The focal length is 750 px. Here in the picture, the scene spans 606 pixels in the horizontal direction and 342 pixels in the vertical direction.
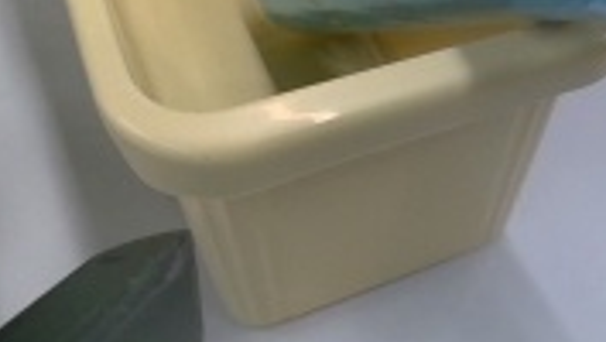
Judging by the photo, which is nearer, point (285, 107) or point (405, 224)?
point (285, 107)

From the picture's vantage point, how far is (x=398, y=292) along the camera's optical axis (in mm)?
339

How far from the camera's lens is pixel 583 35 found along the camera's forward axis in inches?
8.58

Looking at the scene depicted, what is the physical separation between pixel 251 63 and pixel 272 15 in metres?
0.042

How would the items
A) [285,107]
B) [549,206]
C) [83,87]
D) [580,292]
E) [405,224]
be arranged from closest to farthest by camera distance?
[285,107]
[405,224]
[580,292]
[549,206]
[83,87]

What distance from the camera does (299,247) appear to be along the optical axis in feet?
0.906

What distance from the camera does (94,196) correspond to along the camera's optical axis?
1.253 ft

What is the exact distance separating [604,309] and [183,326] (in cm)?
28.3

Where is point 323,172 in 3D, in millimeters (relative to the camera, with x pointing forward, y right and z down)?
(241, 8, 1)

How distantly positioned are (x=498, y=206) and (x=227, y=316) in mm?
129

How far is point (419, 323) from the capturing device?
329mm

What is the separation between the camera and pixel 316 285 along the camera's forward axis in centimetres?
31.0

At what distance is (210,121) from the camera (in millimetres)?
201

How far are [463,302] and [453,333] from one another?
0.016 m

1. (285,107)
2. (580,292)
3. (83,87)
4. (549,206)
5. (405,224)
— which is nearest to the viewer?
(285,107)

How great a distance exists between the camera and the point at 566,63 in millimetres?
218

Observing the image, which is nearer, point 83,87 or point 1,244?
point 1,244

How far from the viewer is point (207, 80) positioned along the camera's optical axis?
42.3cm

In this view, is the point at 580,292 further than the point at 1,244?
No

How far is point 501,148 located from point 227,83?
19.3 centimetres

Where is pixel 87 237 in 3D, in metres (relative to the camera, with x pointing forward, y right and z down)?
(0.369, -0.096, 0.032)

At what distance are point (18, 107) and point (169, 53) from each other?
8.0 centimetres

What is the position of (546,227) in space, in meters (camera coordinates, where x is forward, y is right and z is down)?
(0.353, 0.120, 0.028)
